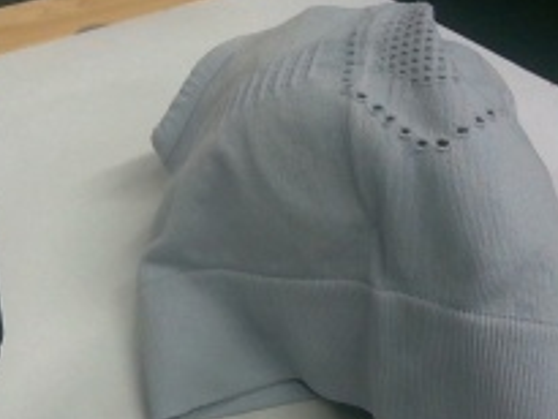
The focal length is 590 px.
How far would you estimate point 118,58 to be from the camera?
1.353ft

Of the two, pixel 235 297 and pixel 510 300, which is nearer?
pixel 510 300

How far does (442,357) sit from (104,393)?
5.24 inches

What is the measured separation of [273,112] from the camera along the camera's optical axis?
0.672 feet

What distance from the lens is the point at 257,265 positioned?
0.231 m

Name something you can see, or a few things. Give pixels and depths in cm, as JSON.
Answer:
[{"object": "cloth", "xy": [366, 251], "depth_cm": 20.8}]

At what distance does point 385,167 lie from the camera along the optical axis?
0.191 metres

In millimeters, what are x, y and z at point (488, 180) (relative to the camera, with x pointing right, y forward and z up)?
(62, 181, 9)

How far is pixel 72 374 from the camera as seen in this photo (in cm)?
23.8

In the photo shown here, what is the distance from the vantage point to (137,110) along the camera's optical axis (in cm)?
37.3

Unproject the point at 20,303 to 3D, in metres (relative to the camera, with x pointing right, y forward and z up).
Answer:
(-0.116, 0.256, -0.042)

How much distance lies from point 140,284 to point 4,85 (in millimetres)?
200

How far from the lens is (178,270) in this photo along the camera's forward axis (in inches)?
9.55

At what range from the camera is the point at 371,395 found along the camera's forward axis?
217 millimetres

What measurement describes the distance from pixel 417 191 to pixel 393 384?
2.65 inches

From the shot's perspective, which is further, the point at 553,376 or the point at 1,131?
the point at 1,131

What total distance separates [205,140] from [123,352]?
0.099 meters

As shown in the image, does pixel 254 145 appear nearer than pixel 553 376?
No
